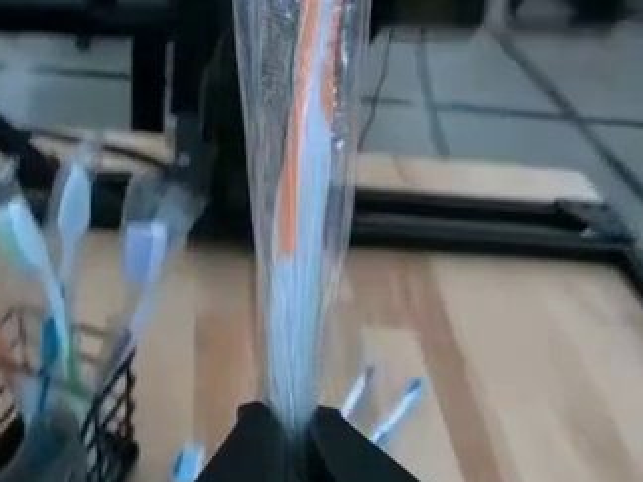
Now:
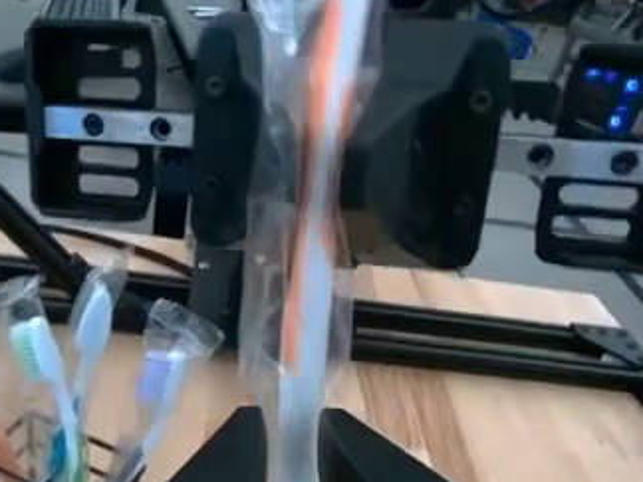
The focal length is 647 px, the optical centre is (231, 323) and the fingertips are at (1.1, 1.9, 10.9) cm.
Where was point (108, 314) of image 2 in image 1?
[86, 193]
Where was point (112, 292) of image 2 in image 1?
[88, 172]
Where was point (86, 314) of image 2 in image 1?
[65, 194]
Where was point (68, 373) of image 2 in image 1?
[52, 258]
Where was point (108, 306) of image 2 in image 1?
[86, 185]
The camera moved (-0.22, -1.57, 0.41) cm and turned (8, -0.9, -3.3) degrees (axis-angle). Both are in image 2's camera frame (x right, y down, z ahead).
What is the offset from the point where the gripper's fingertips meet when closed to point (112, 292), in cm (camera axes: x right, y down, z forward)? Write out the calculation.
Match in image 1: (88, 172)
Lens distortion: small
Corrected for the turn = (88, 172) rotated by (-8, 0.9, 3.3) degrees = (108, 258)
Disparity in y = 258 − 292 = -34 px
Pixels from centre = 258 − 323 = -65 px
Depth = (focal length × move down − pixels from centre × move ahead) ÷ disparity = (647 × (-1.57) − (-65) × 0.41) ÷ (-34) = (-1015.79 − (-26.65)) ÷ (-34) = -989.14 ÷ (-34) = 29.1 cm
Right of the camera = (x − centre x) × depth ÷ focal length = (112 − 231) × 29.1 ÷ 647 = -5.4 cm
Down from the camera = (y − centre y) × depth ÷ focal length = (292 − 323) × 29.1 ÷ 647 = -1.4 cm
Offset = (right, down, depth) − fingertips = (-5.4, -1.4, 29.1) − (1.1, 1.9, 10.9) = (-6.5, -3.3, 18.2) cm
Between the fingers? no
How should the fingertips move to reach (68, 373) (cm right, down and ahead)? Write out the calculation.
Match in image 1: (52, 258)
Lens distortion: small
Corrected for the turn = (52, 258) rotated by (-8, 0.9, 3.3) degrees = (65, 339)
Disparity in y = 339 − 373 = -34 px
Pixels from centre = 339 − 323 = 16 px
Depth = (focal length × move down − pixels from centre × move ahead) ÷ disparity = (647 × (-1.57) − 16 × 0.41) ÷ (-34) = (-1015.79 − 6.56) ÷ (-34) = -1022.35 ÷ (-34) = 30.1 cm
Right of the camera = (x − centre x) × depth ÷ focal length = (68 − 231) × 30.1 ÷ 647 = -7.6 cm
Down from the camera = (y − centre y) × depth ÷ focal length = (373 − 323) × 30.1 ÷ 647 = 2.3 cm
Offset = (right, down, depth) − fingertips = (-7.6, 2.3, 30.1) − (1.1, 1.9, 10.9) = (-8.7, 0.4, 19.2) cm
Between the fingers? no
